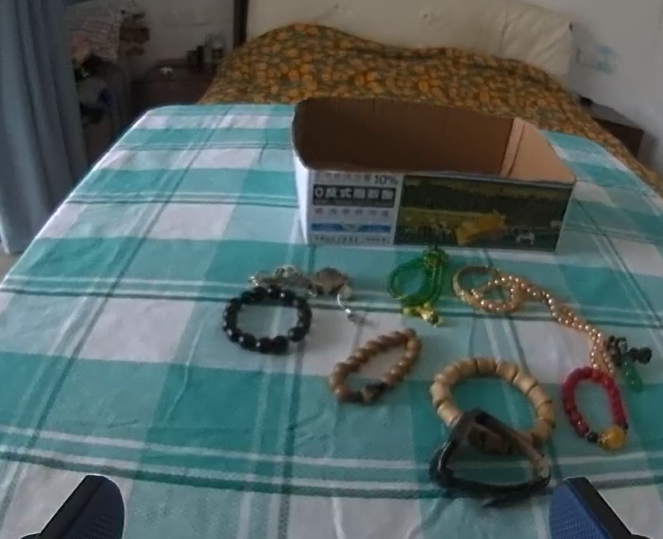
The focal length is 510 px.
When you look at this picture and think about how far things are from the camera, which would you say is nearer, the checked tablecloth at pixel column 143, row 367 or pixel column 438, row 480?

pixel column 438, row 480

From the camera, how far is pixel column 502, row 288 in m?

0.46 m

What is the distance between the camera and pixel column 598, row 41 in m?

2.46 m

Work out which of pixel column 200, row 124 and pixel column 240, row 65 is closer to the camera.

pixel column 200, row 124

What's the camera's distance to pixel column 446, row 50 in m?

2.29 m

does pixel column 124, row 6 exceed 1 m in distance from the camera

yes

